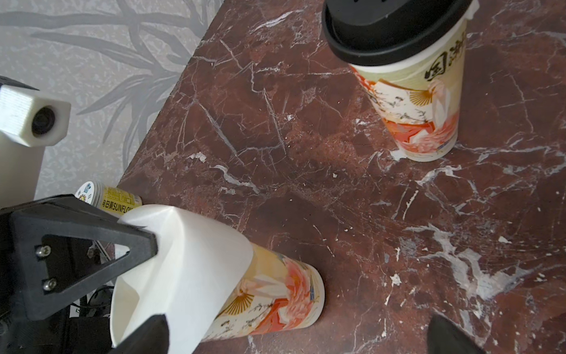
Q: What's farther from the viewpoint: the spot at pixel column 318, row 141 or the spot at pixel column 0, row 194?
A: The spot at pixel column 318, row 141
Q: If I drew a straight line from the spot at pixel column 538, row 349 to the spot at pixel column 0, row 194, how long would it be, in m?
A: 0.382 meters
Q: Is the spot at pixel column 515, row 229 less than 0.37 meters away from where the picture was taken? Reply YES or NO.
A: YES
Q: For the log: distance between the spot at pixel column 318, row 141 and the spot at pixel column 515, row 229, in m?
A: 0.224 meters
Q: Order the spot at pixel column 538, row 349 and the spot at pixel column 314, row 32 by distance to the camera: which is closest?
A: The spot at pixel column 538, row 349
